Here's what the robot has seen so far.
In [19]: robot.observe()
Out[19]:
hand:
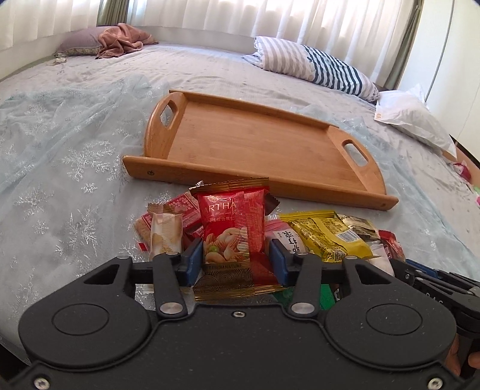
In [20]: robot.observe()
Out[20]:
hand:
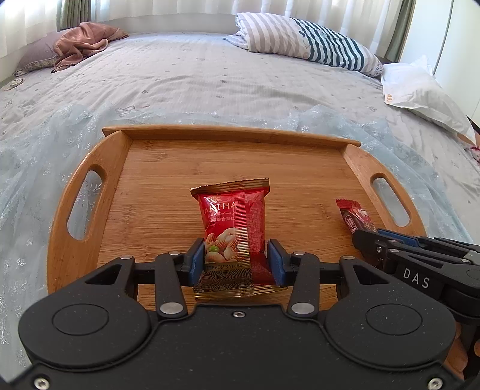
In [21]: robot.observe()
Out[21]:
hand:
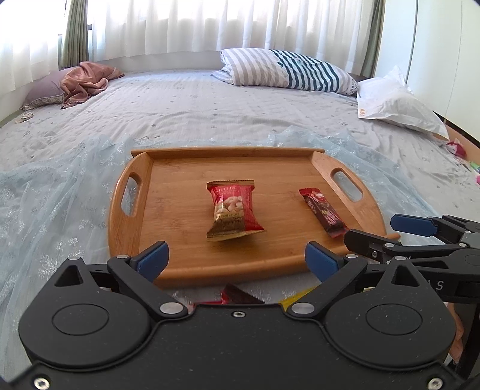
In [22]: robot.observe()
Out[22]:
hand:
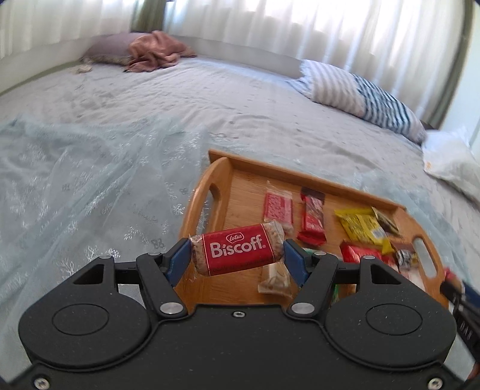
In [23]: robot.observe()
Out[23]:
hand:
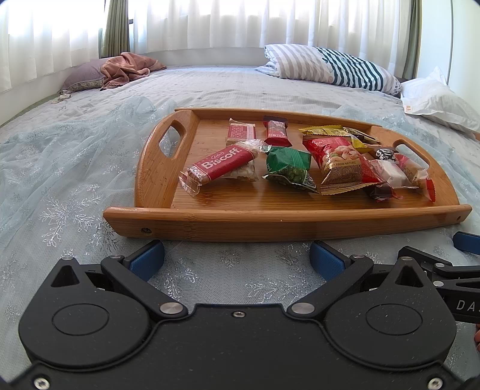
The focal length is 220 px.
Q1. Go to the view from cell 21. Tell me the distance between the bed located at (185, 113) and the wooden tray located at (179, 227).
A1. Going straight from the bed located at (185, 113) to the wooden tray located at (179, 227) covers 42.6 cm.

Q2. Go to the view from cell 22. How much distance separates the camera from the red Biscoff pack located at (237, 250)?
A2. From the lens, the red Biscoff pack located at (237, 250) is about 14.1 cm away.

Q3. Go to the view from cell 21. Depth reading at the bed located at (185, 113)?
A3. The range from the camera to the bed located at (185, 113) is 59.5 cm.

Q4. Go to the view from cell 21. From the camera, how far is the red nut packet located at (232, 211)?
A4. Judging by eye, the red nut packet located at (232, 211) is 24.7 cm from the camera.

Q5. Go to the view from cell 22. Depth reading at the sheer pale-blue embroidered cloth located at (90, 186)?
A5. From where the picture was taken, the sheer pale-blue embroidered cloth located at (90, 186) is about 22.1 cm away.

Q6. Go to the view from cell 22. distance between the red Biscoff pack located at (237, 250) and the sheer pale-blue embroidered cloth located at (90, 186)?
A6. The red Biscoff pack located at (237, 250) and the sheer pale-blue embroidered cloth located at (90, 186) are 19.5 cm apart.

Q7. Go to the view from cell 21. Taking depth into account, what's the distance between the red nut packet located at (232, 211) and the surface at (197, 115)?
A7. As the crow flies, the red nut packet located at (232, 211) to the surface at (197, 115) is 42.8 cm.

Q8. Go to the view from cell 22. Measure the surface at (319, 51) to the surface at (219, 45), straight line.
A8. Taking depth into account, the surface at (319, 51) and the surface at (219, 45) are 69.0 cm apart.

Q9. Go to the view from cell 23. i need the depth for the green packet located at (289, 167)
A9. Looking through the camera, the green packet located at (289, 167) is about 18.9 cm away.

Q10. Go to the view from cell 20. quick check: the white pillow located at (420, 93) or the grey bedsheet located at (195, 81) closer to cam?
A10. When the white pillow located at (420, 93) and the grey bedsheet located at (195, 81) are compared by distance to the camera, the closer is the grey bedsheet.

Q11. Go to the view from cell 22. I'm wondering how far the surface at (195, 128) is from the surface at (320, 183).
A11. The Euclidean distance from the surface at (320, 183) to the surface at (195, 128) measures 23.8 cm.

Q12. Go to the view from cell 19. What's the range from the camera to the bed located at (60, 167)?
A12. The bed located at (60, 167) lies at roughly 20.2 cm from the camera.

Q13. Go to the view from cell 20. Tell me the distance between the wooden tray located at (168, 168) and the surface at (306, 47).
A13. Taking depth into account, the wooden tray located at (168, 168) and the surface at (306, 47) are 103.8 cm apart.

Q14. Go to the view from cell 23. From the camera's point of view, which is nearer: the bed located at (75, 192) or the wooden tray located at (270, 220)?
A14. Out of the bed located at (75, 192) and the wooden tray located at (270, 220), closest to the camera is the wooden tray.

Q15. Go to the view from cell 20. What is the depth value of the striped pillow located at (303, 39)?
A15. The camera's distance to the striped pillow located at (303, 39) comes out to 90.5 cm.

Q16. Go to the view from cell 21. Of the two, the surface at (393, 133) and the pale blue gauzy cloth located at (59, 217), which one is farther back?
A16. Depth comparison of the surface at (393, 133) and the pale blue gauzy cloth located at (59, 217): the farther is the surface at (393, 133).

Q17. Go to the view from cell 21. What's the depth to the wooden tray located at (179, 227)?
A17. The wooden tray located at (179, 227) sits 26.5 cm from the camera.

